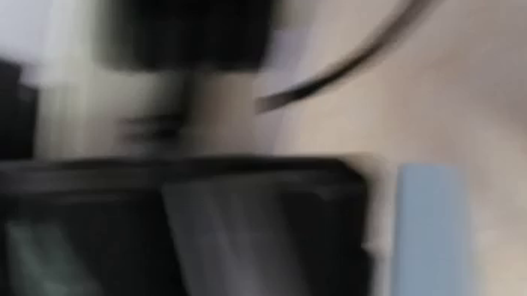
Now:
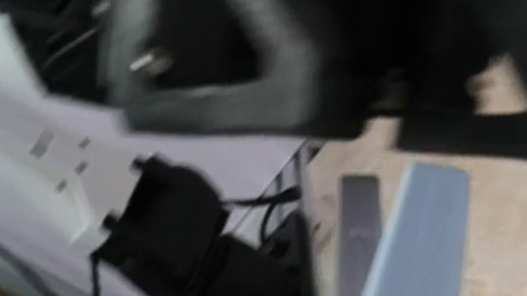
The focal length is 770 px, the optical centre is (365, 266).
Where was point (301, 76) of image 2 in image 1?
moved
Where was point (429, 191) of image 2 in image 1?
moved
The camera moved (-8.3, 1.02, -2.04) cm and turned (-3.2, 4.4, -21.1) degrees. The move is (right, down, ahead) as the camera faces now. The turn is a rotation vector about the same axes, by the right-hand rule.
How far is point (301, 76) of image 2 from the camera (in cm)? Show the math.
Same point in image 1: it moved, so can't triangulate
Depth ≈ 12.8 cm
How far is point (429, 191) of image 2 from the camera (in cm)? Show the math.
Same point in image 1: it moved, so can't triangulate
Depth ≈ 11.2 cm
